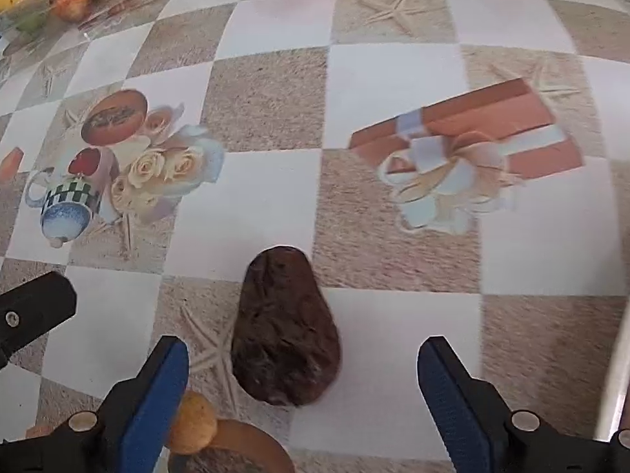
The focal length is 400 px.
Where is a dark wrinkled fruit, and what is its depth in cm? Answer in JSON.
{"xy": [285, 350], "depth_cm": 11.5}
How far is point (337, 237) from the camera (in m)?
0.158
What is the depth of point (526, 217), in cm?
14.0
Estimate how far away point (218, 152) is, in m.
0.187
